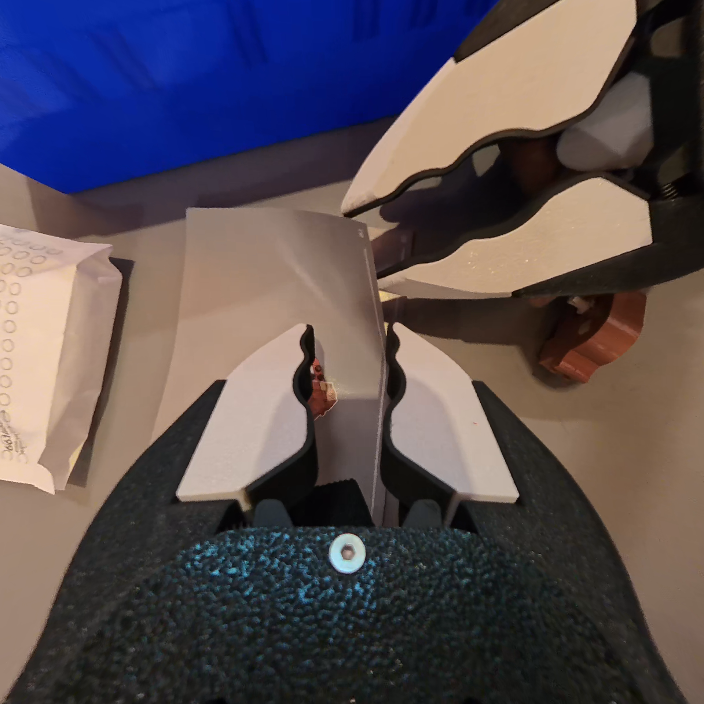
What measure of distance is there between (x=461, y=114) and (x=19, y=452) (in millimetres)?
251

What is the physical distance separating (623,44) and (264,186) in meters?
0.158

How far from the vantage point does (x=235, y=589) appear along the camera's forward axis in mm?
45

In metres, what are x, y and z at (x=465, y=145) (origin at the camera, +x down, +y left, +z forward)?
(-0.065, -0.036, 0.093)

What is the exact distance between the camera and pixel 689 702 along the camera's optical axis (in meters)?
0.163

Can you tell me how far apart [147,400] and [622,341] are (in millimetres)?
246

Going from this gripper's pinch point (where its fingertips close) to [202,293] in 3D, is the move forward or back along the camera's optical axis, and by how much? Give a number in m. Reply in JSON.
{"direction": "forward", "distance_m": 0.029}

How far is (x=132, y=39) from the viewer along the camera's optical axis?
0.105 metres

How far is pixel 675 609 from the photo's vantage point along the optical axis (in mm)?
165

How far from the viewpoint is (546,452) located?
7.1 cm

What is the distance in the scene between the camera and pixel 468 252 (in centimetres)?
10.8

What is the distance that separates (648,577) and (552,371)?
12.9cm

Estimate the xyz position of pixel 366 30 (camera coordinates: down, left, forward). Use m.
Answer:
(-0.129, -0.006, 0.119)

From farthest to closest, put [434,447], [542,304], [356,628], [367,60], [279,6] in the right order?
[542,304], [367,60], [279,6], [434,447], [356,628]

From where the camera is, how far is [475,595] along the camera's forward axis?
44 mm

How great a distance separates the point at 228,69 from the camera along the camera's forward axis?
4.82 inches

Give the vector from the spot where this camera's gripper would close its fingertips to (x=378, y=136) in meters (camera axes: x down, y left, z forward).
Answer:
(-0.118, -0.016, 0.033)

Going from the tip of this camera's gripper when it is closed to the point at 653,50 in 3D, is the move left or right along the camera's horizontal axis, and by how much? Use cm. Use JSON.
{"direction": "right", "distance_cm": 7.8}

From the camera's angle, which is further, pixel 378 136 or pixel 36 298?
pixel 378 136

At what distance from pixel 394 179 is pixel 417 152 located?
0.010 metres

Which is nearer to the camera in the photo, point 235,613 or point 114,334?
point 235,613

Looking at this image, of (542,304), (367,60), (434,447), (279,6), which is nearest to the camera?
(434,447)

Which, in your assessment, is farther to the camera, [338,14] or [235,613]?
[338,14]

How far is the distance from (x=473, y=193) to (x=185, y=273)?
17.6 centimetres

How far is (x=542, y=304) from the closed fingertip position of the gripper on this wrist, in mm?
107

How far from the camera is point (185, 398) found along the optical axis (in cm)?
16.8

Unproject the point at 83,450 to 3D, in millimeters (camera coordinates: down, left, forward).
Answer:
(56, 154, 169)
